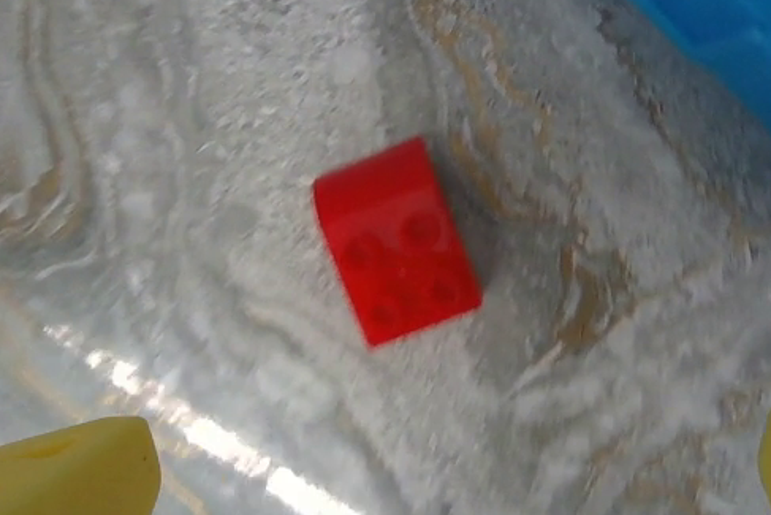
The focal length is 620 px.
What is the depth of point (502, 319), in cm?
17.3
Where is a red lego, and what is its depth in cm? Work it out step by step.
Pixel: (391, 236)
Edge pixels: (363, 161), (426, 325)
Apparent span = √((426 - 363)² + (325 - 161)²) = 176 px
Physical span ≈ 4.6 cm
Distance from the camera = focal length × physical span / apparent span = 620 × 4.6 / 176 = 16.2 cm
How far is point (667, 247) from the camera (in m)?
0.17
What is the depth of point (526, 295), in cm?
17.2
